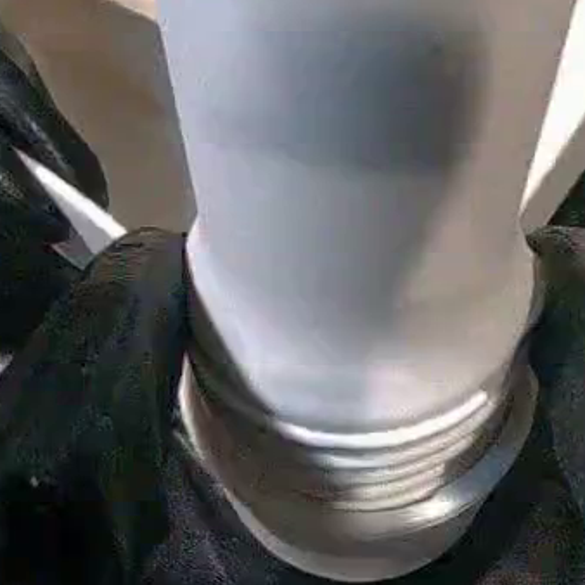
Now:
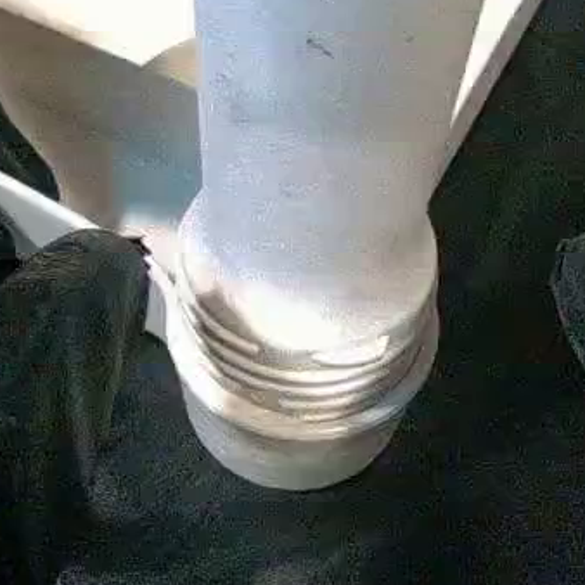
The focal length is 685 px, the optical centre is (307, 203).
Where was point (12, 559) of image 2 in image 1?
on the gripper
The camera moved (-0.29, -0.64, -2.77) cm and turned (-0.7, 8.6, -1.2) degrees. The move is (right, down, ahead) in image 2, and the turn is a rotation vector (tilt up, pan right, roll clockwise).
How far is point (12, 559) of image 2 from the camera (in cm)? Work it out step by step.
In image 1: it moves with the camera, so can't triangulate
Estimated depth ≈ 6.3 cm
